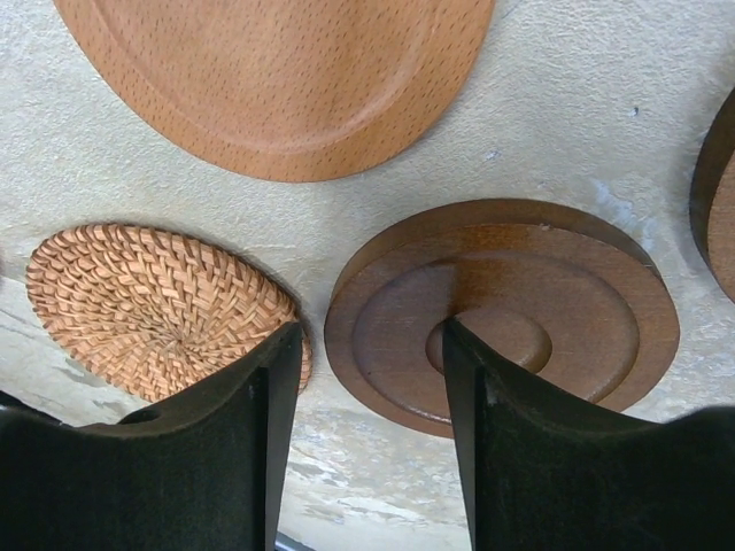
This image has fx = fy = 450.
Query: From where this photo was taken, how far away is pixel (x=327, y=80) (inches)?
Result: Its depth is about 3.8in.
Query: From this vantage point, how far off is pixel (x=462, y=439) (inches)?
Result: I'd estimate 4.7in.
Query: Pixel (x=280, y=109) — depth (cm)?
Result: 10.3cm.
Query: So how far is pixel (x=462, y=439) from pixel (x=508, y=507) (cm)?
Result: I get 3.9cm.
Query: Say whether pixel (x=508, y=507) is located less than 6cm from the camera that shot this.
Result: No
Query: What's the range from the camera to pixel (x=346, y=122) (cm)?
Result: Around 10.3cm.
